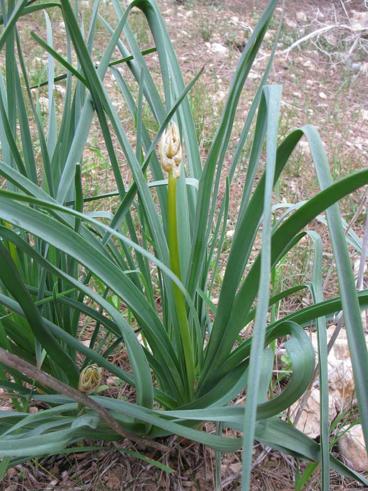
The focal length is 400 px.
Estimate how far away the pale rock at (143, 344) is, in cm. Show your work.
Edge pixels: (139, 333), (151, 354)
Actual span ≈ 7.1 cm
Span in the image = √((151 − 139)² + (354 − 333)²) = 24 px
Distance = focal length × actual span ÷ span in the image = 400 × 7.1 ÷ 24 = 118.3 cm
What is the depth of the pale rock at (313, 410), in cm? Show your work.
Edge pixels: (330, 394), (298, 430)
Actual span ≈ 11.2 cm
Span in the image = √((330 − 298)² + (430 − 394)²) = 48 px
Distance = focal length × actual span ÷ span in the image = 400 × 11.2 ÷ 48 = 93.3 cm
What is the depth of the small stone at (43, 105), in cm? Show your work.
Edge pixels: (43, 96), (44, 112)
Actual span ≈ 7.6 cm
Span in the image = √((44 − 43)² + (112 − 96)²) = 16 px
Distance = focal length × actual span ÷ span in the image = 400 × 7.6 ÷ 16 = 190.0 cm
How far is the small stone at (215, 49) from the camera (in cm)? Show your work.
Edge pixels: (205, 45), (228, 50)
Actual span ≈ 15.8 cm
Span in the image = √((228 − 205)² + (50 − 45)²) = 24 px
Distance = focal length × actual span ÷ span in the image = 400 × 15.8 ÷ 24 = 263.3 cm
